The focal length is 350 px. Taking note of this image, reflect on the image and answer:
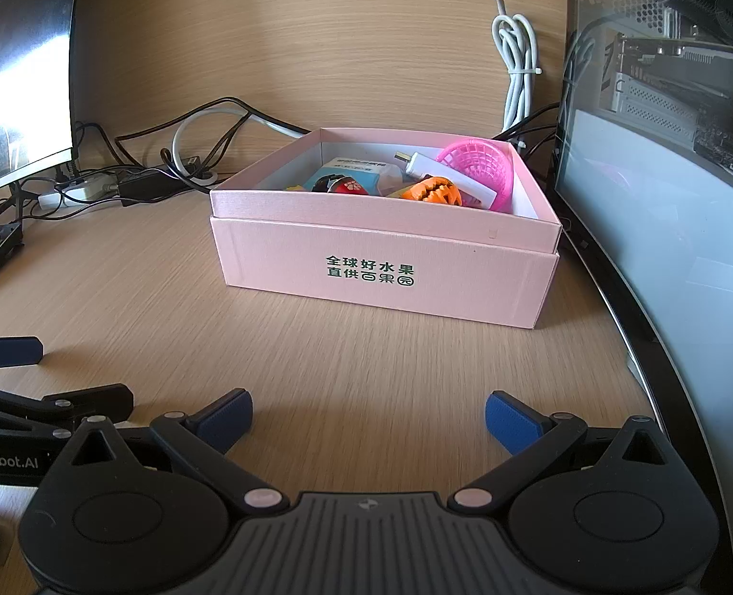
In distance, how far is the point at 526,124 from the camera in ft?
1.050

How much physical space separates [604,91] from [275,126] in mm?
353

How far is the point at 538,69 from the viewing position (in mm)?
275

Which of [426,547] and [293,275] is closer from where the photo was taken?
[426,547]

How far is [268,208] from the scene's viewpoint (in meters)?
0.182

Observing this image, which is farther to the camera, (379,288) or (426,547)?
(379,288)

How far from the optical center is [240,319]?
198 millimetres

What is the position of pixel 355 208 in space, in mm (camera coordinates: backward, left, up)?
(-171, 5, 44)

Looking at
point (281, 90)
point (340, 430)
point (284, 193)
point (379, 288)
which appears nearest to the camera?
point (340, 430)

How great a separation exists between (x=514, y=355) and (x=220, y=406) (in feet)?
0.475

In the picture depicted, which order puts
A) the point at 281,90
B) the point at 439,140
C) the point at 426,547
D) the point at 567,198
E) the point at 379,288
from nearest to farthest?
the point at 426,547, the point at 379,288, the point at 567,198, the point at 439,140, the point at 281,90

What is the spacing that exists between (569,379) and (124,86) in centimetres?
63.3

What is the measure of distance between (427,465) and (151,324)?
181mm

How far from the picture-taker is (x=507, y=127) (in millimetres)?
334

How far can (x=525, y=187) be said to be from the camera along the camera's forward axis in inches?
8.87

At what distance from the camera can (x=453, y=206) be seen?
16.0cm

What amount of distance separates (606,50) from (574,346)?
0.278 meters

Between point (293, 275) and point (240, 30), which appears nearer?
point (293, 275)

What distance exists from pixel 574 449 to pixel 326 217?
6.01 inches

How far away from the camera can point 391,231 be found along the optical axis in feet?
0.573

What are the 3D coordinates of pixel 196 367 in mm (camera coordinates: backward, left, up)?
(-166, 89, -37)

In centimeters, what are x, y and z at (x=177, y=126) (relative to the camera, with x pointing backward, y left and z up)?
(-40.2, 26.8, 24.4)

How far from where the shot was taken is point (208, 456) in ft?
0.209
